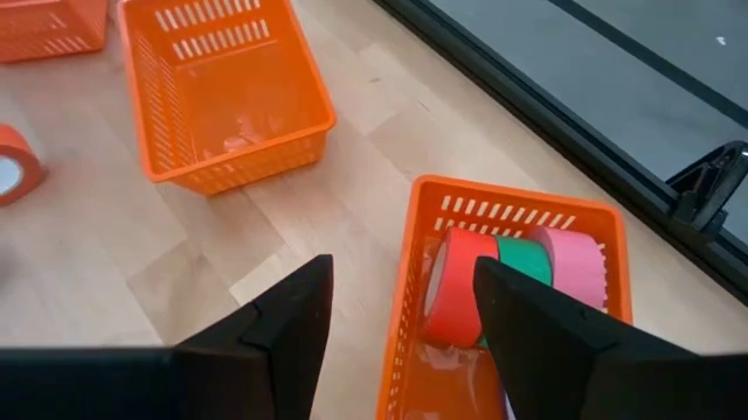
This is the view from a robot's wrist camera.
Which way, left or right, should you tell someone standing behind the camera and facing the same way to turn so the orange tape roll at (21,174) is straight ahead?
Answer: Left.
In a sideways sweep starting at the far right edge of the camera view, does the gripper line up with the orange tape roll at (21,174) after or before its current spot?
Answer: After.
